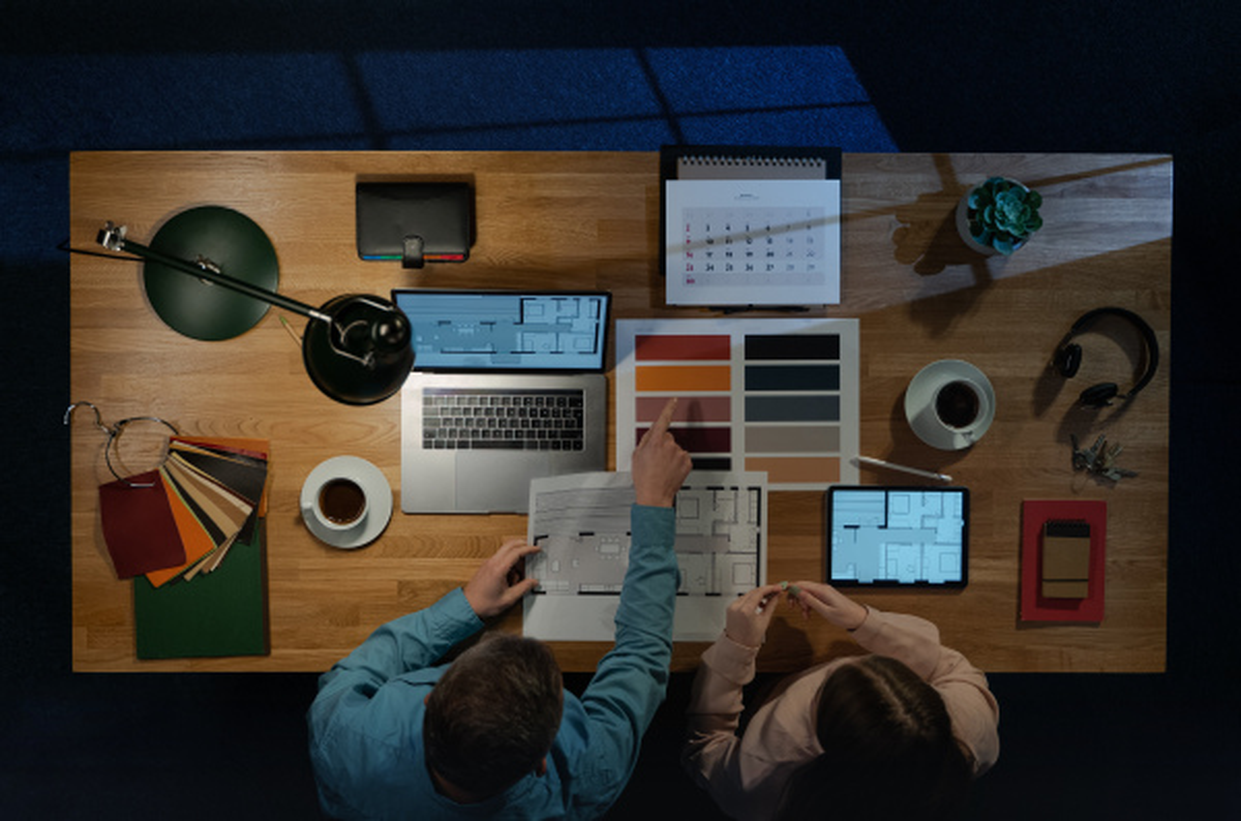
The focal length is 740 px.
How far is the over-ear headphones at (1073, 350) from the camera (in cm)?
150.8
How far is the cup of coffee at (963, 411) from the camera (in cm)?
150.7
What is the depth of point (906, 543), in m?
1.541
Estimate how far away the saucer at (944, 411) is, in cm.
151.5
